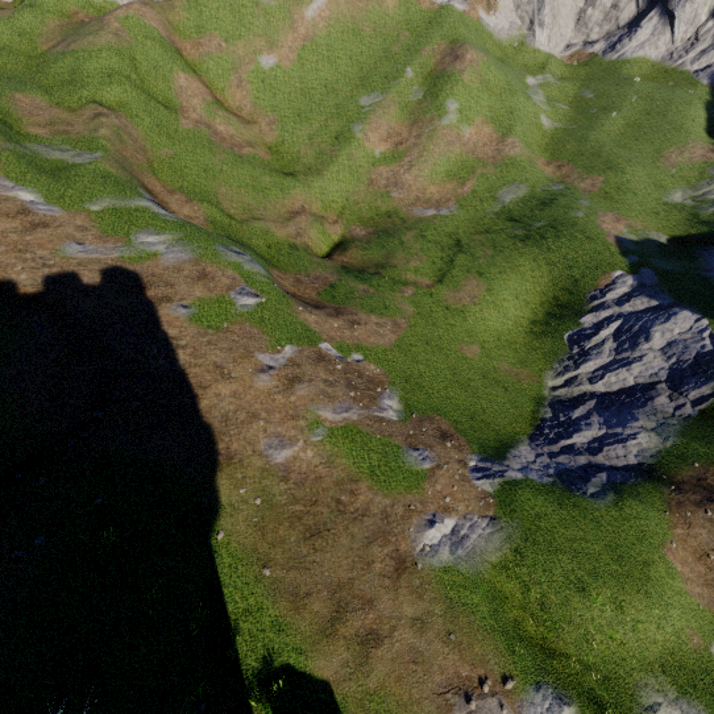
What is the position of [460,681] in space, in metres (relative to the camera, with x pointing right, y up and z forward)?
(3.60, -11.13, 14.74)

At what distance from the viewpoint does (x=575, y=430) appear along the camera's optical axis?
26.8m

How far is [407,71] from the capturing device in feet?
154

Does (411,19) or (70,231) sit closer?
(70,231)

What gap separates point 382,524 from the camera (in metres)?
18.2

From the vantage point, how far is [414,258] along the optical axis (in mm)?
37009

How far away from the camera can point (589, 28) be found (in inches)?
2250

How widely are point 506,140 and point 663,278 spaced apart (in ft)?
77.7

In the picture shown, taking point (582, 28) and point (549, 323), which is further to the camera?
point (582, 28)

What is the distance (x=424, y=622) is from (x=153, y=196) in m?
31.6

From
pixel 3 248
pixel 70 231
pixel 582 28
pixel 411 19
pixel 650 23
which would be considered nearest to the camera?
pixel 3 248

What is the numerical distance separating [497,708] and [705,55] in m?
74.5

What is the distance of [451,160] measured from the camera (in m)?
44.6

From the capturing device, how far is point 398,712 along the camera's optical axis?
13.9 meters

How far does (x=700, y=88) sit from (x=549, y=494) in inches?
2370

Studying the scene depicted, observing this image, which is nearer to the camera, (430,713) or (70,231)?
(430,713)

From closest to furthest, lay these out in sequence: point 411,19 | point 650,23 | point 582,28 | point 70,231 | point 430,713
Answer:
point 430,713
point 70,231
point 411,19
point 650,23
point 582,28

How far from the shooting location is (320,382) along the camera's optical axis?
75.3ft

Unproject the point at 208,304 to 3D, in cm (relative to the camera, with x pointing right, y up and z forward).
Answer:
(-812, 292, 2374)

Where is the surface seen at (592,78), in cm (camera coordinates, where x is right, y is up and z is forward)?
(3197, 3783, 5401)

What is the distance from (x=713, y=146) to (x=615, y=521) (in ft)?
164

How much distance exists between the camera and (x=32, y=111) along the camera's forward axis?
103ft

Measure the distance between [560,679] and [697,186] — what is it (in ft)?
165
